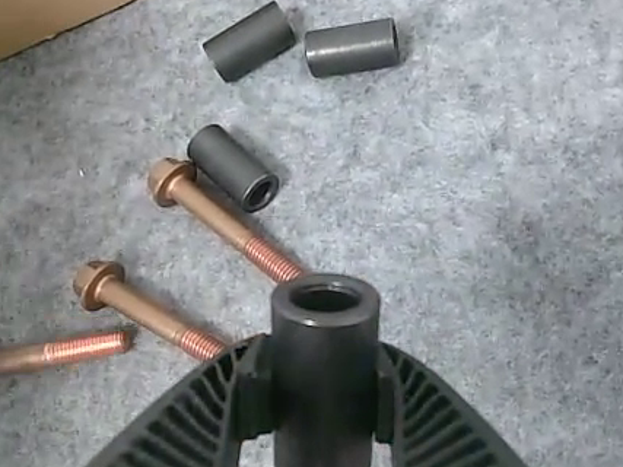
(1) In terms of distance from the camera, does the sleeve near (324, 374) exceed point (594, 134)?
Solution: no
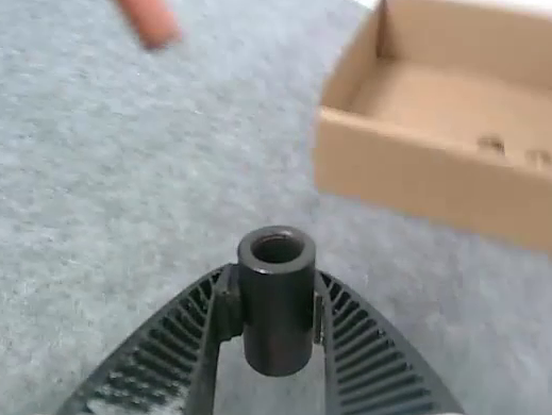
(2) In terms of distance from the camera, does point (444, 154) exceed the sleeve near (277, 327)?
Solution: yes
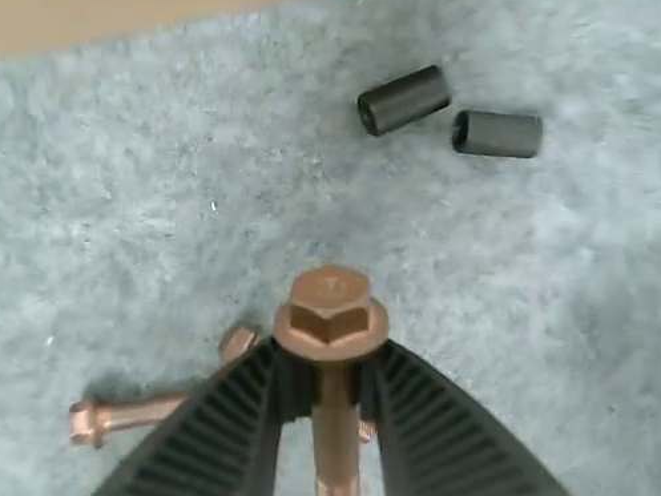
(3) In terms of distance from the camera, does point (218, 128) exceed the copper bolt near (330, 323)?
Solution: yes
